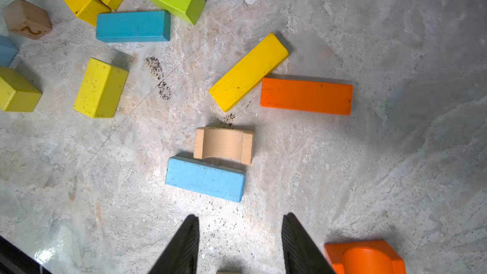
Viewed in portrait after a clockwise quarter-turn, does the short cuboid lie toward the bottom or top?
Answer:
Top
Which half of the photo should I crop off to remove the short cuboid, right or left?
Answer:
Left
From the camera's viewpoint, should the wooden arch be moved right or left to close the sideways gap to the orange bar seen at (306, 95)?
Answer:
Right
If a scanner read the photo column by column starting from the left, which would it reach first: the orange bar seen at (306, 95) or the wooden arch?
Answer:
The wooden arch
Turn the image a quarter turn anticlockwise: which of the orange bar seen at (306, 95) or the wooden arch is then nearer the right-hand edge?
Answer:
The wooden arch
If y coordinates were measured upward from the bottom edge of the photo, which of the long bar seen at (248, 72) or the wooden arch would have the smaller y?
Answer:
The wooden arch
